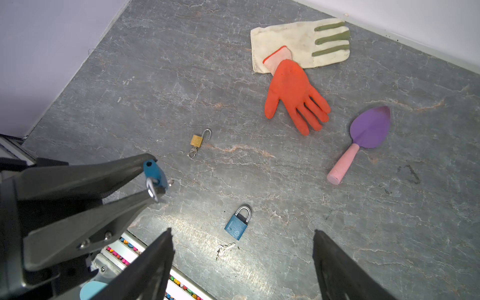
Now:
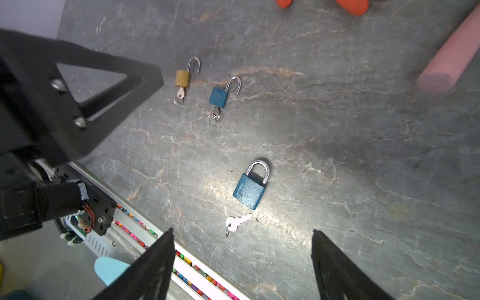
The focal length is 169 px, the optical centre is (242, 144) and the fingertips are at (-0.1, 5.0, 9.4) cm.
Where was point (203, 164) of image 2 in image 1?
[203, 204]
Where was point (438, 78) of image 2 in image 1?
[333, 178]
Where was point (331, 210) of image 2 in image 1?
[285, 241]
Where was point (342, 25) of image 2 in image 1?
[296, 136]
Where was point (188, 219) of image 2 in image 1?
[184, 246]
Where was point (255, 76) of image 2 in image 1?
[247, 151]
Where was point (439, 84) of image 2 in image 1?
[334, 181]
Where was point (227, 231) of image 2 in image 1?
[216, 256]
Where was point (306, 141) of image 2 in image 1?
[273, 197]
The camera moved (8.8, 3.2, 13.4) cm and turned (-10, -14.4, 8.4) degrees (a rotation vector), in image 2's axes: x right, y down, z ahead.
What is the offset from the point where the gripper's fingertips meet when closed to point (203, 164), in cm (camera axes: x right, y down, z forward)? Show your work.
In image 1: (203, 204)
Lens distortion: small
Without the rotation = (203, 204) rotated by (10, 14.4, -8.4) degrees = (253, 173)
Parallax in x = 253 - 203 = 50 px
Pixels from centre = 253 - 242 = 11 px
Depth = (focal length * move right - pixels from centre * move ahead) / parallax = (169 * 8.8 - 11 * 13.4) / 50 = (1487.2 - 147.4) / 50 = 1339.8 / 50 = 26.8 cm
Right of the camera ~ -6.2 cm
Down from the camera ~ 3.0 cm
From the fingertips = (right, down, depth) - fingertips = (-6.2, 3.0, 26.8) - (-0.1, 5.0, 9.4) = (-6.1, -2.0, 17.4) cm
Between the fingers? no
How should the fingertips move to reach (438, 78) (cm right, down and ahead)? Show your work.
In image 1: (333, 178)
Lens distortion: small, but non-square pixels can throw off triangulation
Depth by eye ~ 15.2 cm
Right of the camera ~ 17.7 cm
Down from the camera ~ -5.6 cm
From the fingertips = (right, down, depth) - fingertips = (17.7, -5.6, 15.2) - (-0.1, 5.0, 9.4) = (17.8, -10.6, 5.8) cm
Between the fingers? no
